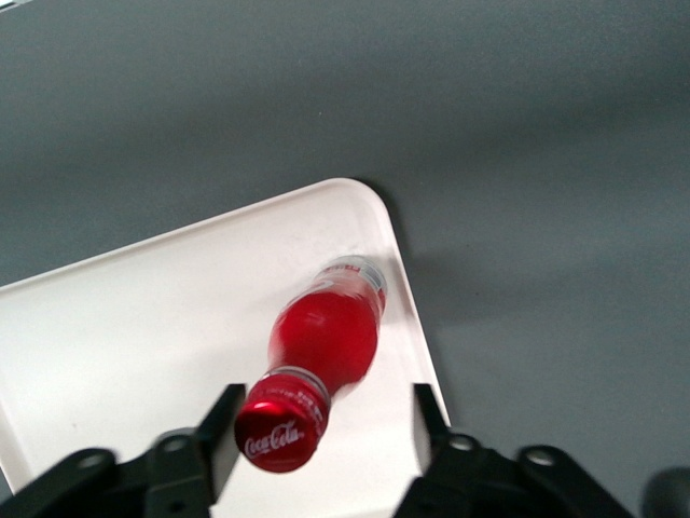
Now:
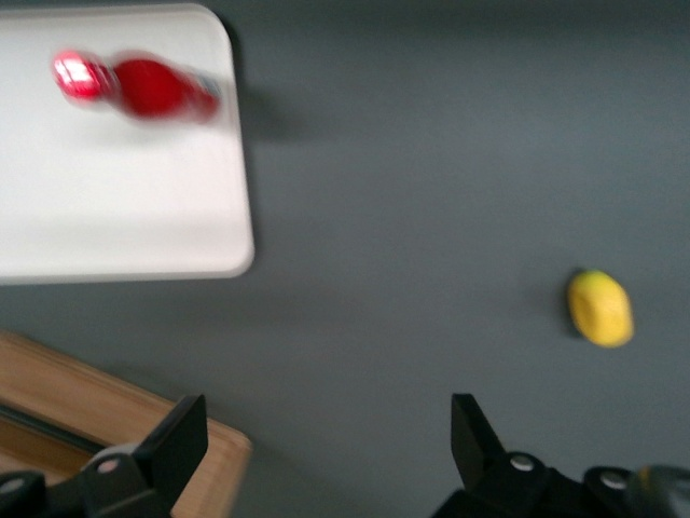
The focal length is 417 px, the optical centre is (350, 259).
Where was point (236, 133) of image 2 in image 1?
[415, 324]
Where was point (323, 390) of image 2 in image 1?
out of view
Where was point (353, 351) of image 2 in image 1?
out of view
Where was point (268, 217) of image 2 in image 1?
[479, 423]
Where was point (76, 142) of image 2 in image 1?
[207, 381]
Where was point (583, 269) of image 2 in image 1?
out of view
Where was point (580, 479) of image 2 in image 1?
on the gripper
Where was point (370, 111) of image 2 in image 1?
[602, 250]
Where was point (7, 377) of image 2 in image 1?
out of view
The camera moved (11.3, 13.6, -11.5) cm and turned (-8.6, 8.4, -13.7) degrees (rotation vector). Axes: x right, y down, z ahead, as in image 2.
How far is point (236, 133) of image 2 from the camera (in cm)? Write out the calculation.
Same point in image 1: (415, 324)
Lens distortion: small
With the camera's turn undone = (415, 324) rotated by (8.6, -8.4, 13.7) degrees = (344, 267)
Shift in y = 267 - 133 = 134 px
Pixels from centre = 267 - 259 = 8 px
Depth = (focal length * move down - pixels from centre * move ahead) / shift = (417 * 13.6 - 8 * (-11.5)) / 134 = (5671.2 - (-92)) / 134 = 5763.2 / 134 = 43.0 cm
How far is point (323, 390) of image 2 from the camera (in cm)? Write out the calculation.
Same point in image 1: out of view, so can't triangulate
Estimated depth ~ 51.6 cm
